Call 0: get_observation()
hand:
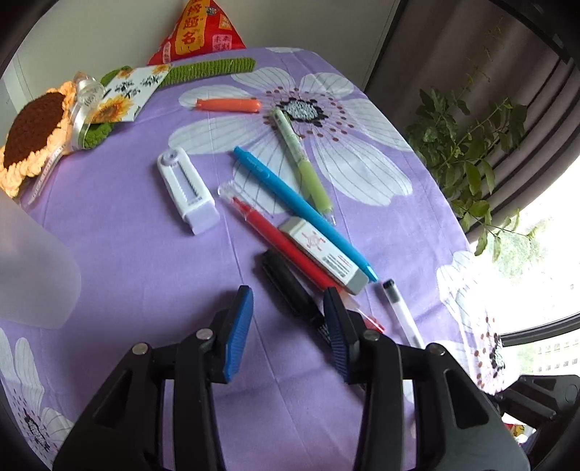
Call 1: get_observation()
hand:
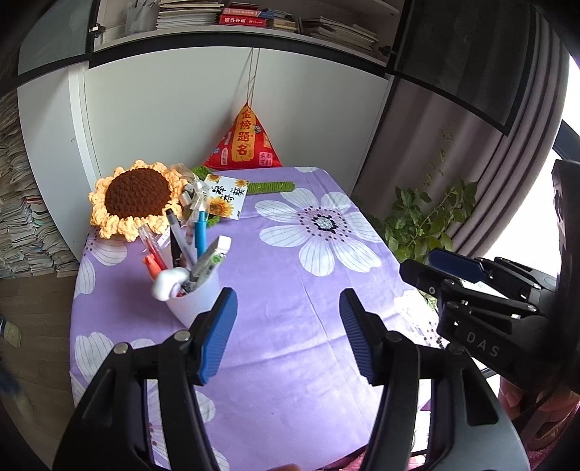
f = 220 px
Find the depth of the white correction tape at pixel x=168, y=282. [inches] 6.4
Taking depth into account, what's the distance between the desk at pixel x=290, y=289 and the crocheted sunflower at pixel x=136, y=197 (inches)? 11.5
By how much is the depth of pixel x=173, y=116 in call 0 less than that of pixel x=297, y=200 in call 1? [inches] 11.6
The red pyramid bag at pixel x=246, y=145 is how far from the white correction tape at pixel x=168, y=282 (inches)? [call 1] 18.6
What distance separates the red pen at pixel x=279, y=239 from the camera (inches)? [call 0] 5.4
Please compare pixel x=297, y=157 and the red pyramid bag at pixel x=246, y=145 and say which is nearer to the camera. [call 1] red pyramid bag at pixel x=246, y=145
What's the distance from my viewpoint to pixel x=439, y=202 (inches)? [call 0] 7.2
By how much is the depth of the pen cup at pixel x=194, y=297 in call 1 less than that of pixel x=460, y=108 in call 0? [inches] 4.4
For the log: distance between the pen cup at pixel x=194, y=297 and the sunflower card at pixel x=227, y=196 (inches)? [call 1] 9.6
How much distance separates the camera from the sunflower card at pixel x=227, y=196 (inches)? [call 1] 15.8
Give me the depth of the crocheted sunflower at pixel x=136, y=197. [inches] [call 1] 11.8
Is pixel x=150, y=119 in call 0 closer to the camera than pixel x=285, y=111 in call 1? yes
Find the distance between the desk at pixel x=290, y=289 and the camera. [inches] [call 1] 12.7
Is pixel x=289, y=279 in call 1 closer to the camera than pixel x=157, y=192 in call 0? no
